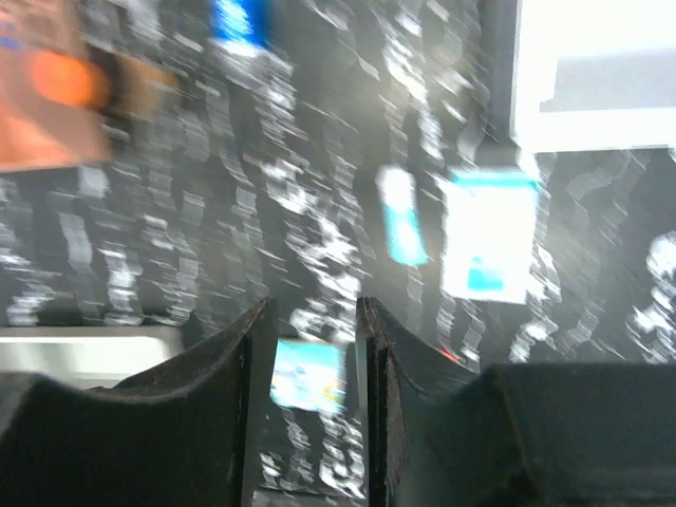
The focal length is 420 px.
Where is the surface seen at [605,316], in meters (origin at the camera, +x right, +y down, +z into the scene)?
(0.212, 0.047, 0.327)

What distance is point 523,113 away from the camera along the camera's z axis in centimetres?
19.0

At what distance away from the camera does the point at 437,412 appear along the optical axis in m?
0.05

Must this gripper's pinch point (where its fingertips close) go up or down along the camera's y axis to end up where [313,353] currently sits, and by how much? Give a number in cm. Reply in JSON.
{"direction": "down", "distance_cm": 7.1}

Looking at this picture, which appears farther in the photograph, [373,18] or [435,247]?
[435,247]

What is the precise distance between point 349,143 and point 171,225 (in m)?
0.18

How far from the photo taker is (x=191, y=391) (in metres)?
0.06

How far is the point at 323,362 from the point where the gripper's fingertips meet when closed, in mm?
243

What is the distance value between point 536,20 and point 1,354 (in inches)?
22.74

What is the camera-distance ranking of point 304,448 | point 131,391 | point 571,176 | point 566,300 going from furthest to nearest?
point 304,448 → point 566,300 → point 571,176 → point 131,391

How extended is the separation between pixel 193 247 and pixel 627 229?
1.172 feet

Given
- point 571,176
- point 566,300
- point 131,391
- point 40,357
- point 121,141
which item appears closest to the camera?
point 131,391

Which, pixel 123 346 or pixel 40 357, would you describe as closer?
pixel 123 346

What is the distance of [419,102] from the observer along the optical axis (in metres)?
0.31

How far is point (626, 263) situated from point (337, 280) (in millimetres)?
226

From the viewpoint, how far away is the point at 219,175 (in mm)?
356

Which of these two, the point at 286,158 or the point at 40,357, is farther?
the point at 40,357

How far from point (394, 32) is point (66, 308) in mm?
421

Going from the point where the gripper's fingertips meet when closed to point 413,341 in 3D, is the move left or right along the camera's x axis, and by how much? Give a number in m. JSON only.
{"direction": "right", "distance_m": 0.026}

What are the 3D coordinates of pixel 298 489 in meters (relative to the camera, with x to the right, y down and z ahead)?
(-0.044, 0.254, 0.451)

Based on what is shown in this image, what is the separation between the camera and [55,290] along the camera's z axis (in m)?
0.43

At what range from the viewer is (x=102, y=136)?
1.180 ft

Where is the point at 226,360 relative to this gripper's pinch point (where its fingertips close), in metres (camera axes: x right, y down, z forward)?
(-0.015, 0.005, -0.063)

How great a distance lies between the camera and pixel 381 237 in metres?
0.34

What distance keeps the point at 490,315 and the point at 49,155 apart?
1.375 feet

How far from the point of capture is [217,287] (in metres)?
0.39

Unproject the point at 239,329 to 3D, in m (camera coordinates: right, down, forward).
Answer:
(-0.026, 0.019, 0.109)
